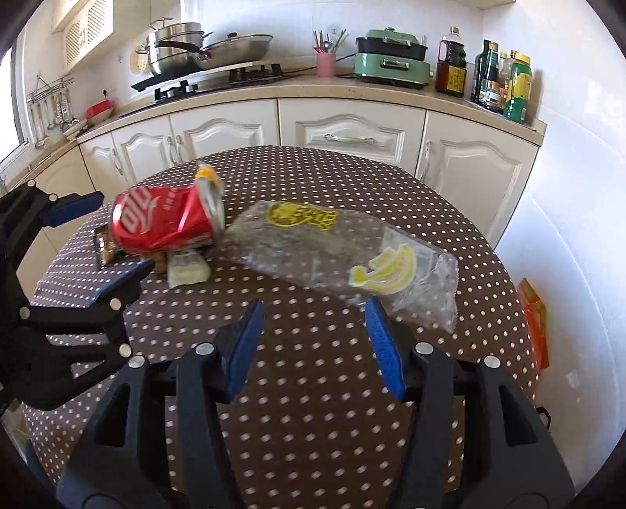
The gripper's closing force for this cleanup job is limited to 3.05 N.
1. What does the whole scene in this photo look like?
It is a kitchen with white cabinets along a counter that holds pots, bottles and an appliance. In front is a table covered with a polka-dot cloth, with a few pieces of litter on it. Black gripper jaws with blue tips reach in from the edges of the view.
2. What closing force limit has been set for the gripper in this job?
The gripper's closing force is limited to 3.05 N.
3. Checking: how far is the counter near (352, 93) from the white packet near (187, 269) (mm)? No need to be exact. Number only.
573
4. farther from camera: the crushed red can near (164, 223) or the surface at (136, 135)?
surface at (136, 135)
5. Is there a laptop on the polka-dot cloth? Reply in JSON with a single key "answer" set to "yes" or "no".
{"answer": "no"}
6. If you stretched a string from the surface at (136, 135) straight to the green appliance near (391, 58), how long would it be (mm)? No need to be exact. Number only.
967
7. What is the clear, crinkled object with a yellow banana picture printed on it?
It is an empty transparent plastic bag.
